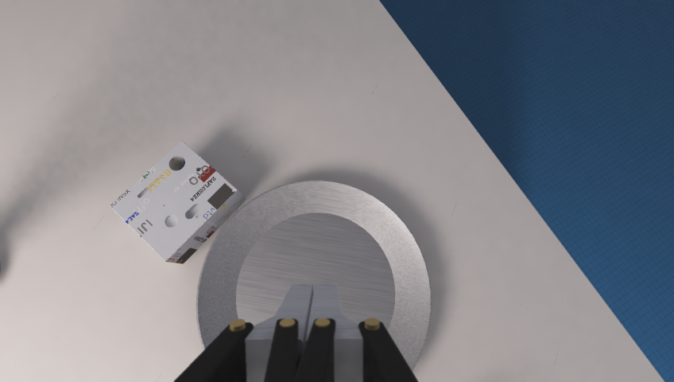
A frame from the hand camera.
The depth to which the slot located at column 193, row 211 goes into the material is 0.006 metres.
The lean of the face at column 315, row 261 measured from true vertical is 90 deg.
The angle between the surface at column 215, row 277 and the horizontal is 28 deg.
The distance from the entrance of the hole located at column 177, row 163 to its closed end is 0.024 metres.
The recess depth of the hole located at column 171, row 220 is 0.003 metres.
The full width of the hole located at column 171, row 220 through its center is 0.014 metres.
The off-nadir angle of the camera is 16 deg.
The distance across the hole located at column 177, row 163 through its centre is 0.019 metres.
